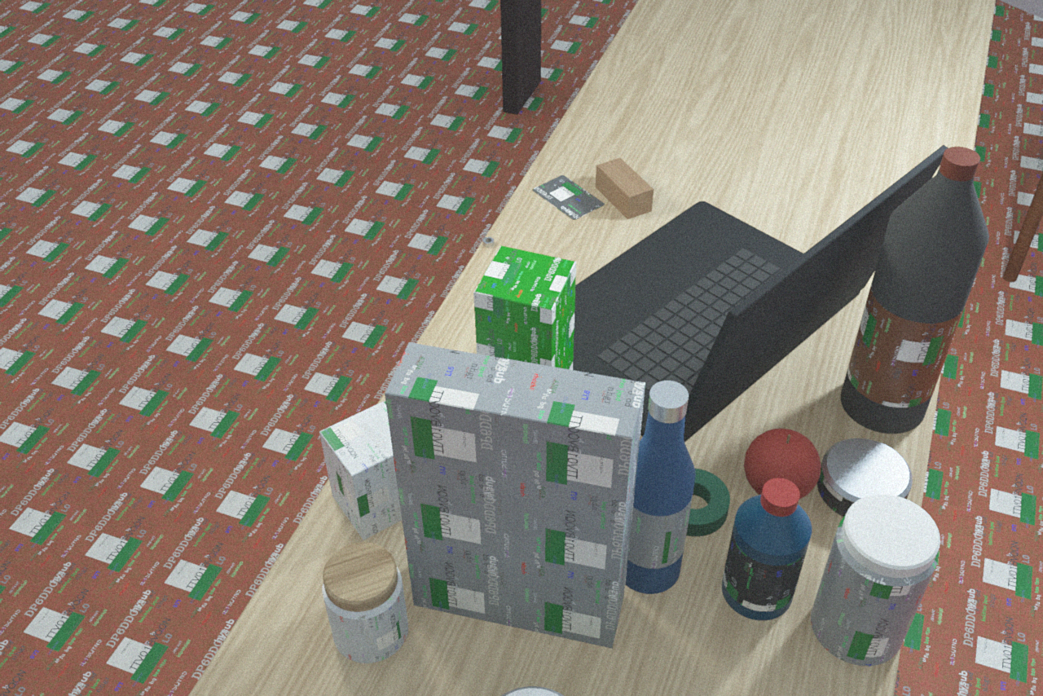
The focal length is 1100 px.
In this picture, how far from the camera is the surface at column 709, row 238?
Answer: 1.35 m
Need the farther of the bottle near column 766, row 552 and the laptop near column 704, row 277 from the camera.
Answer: the laptop
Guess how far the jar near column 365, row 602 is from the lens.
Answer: 0.88 m
